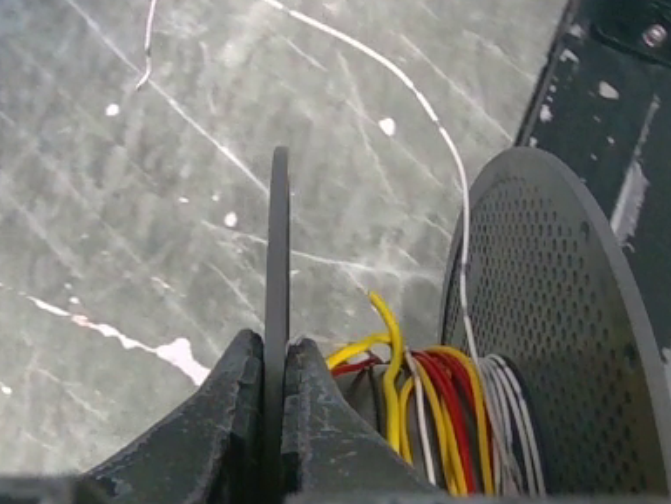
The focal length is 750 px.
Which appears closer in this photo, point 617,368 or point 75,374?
point 617,368

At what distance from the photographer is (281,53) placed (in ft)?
1.473

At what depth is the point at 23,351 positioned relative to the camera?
402mm

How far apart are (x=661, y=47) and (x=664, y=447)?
0.390 m

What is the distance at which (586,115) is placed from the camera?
456mm

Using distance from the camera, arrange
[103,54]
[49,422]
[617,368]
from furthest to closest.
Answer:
[103,54]
[49,422]
[617,368]

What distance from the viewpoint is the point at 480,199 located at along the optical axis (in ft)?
0.722

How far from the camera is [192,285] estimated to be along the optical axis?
41.7 cm

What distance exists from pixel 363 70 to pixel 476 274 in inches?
10.18

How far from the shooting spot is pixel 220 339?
413mm

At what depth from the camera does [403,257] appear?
43.1 cm

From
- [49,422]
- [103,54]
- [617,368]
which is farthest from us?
[103,54]

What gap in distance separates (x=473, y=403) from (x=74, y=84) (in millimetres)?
344

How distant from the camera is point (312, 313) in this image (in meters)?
0.420

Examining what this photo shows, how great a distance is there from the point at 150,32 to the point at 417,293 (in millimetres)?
220

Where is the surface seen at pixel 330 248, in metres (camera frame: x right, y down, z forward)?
(-0.003, -0.002, 0.428)

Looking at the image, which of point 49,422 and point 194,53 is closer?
point 49,422

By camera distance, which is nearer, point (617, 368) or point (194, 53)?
point (617, 368)

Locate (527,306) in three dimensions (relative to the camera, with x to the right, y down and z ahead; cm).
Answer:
(4.6, 1.3, 18.4)

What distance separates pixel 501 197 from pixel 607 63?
0.988 ft

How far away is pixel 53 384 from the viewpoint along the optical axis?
0.400 m

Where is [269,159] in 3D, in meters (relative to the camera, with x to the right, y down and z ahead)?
(-0.039, -0.053, 0.435)

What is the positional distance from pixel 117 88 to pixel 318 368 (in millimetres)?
360
